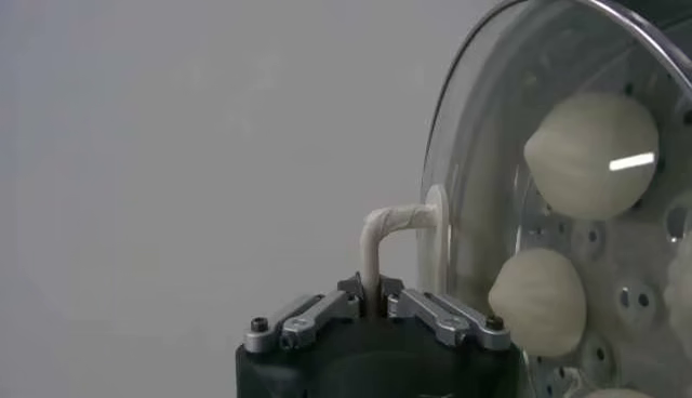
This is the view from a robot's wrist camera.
Prompt: i need the depth for the perforated tray at (x=637, y=283)
Response: That's 19.9 centimetres.

Prompt: i need the depth for the spot at pixel (x=354, y=43)
Response: That's 56.9 centimetres.

Prompt: i need the depth for the spot at pixel (x=158, y=88)
Response: That's 51.6 centimetres.

